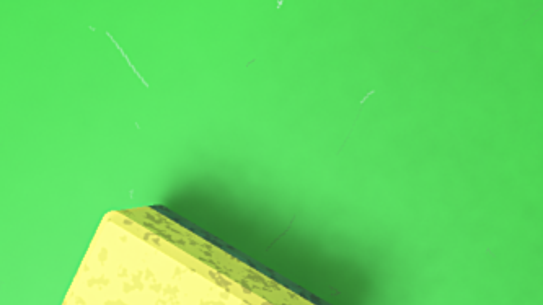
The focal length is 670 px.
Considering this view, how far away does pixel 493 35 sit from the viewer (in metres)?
0.146

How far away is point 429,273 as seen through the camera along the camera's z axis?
0.150m

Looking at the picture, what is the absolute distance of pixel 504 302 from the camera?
0.145m

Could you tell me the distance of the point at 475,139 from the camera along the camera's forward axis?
0.147m

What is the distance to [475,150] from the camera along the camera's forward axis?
0.482 ft

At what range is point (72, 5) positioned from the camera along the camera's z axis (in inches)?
6.95

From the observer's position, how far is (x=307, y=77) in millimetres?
158

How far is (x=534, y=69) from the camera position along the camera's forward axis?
0.470 ft

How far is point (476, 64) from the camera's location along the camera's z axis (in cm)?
14.7
